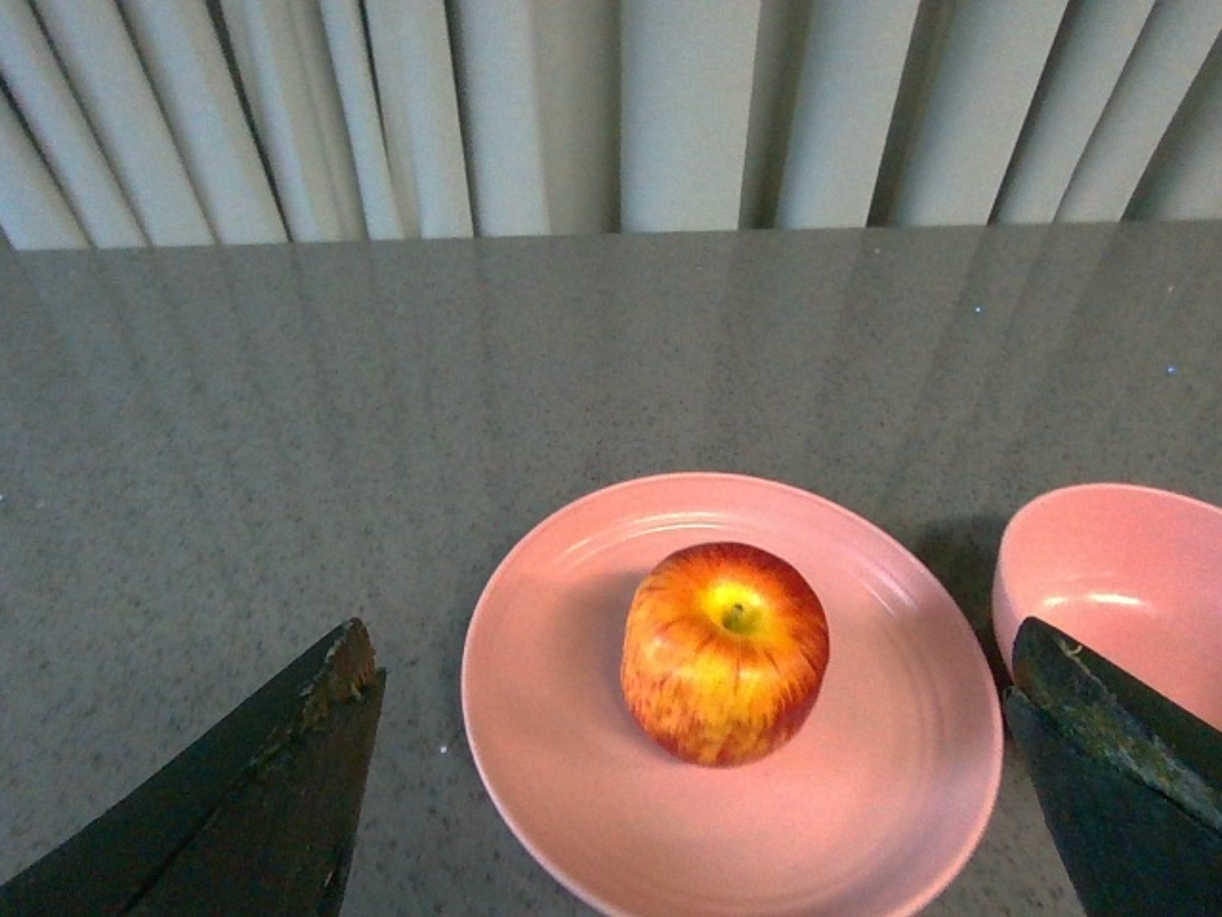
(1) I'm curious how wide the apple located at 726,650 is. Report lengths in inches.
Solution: 2.6 in
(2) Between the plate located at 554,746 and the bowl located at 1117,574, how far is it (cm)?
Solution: 25.3 cm
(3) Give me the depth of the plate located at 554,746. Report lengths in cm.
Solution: 27.6 cm
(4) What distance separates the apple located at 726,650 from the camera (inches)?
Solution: 9.2 in
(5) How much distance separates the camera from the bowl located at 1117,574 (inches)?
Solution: 12.9 in
